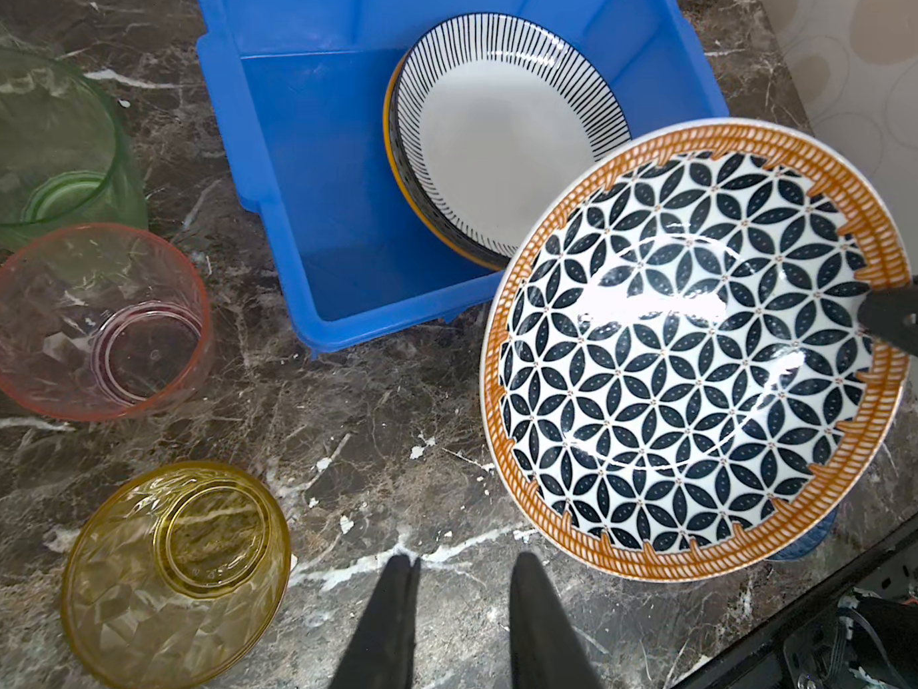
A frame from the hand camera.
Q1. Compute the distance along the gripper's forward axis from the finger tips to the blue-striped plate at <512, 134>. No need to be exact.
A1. 36 centimetres.

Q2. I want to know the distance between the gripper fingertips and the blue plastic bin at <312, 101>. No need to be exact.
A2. 35 centimetres.

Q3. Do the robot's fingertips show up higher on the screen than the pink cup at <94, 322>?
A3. No.

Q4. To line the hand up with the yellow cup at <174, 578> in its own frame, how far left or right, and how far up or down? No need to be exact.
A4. 16 centimetres to the left, then 15 centimetres down.

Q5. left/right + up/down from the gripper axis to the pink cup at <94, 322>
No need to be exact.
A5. 21 centimetres to the left, then 3 centimetres down.

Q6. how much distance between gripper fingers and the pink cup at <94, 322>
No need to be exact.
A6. 28 centimetres.

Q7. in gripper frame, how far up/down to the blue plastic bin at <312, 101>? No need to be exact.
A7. 8 centimetres up.

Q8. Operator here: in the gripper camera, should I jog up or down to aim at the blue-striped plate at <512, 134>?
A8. Up.

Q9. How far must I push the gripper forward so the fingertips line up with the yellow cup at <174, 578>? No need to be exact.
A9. 11 centimetres.

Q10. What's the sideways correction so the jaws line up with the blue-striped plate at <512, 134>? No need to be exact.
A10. 5 centimetres to the right.

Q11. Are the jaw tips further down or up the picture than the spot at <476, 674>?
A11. Up.

